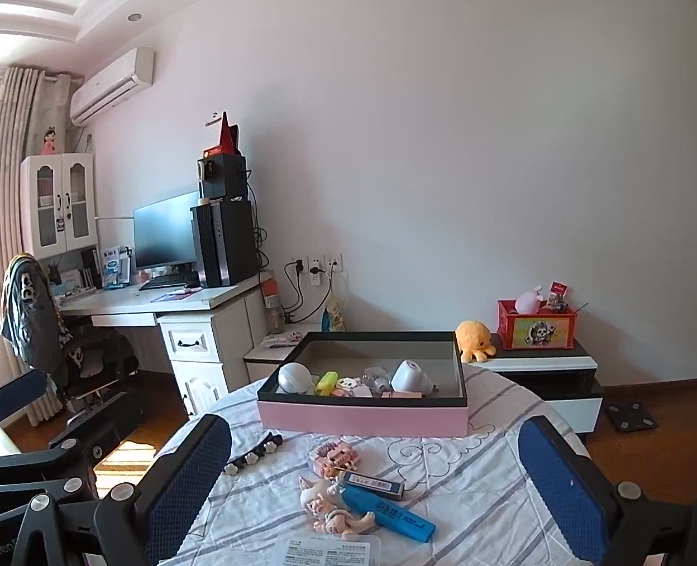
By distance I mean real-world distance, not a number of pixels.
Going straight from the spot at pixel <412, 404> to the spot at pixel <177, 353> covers 1.23 m.
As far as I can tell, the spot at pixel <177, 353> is 1.31 m from the camera.
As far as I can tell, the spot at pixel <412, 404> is 0.40 m from the camera.
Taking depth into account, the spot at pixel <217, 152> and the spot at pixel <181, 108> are 0.69 m apart.
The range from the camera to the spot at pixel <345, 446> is 0.37 m.
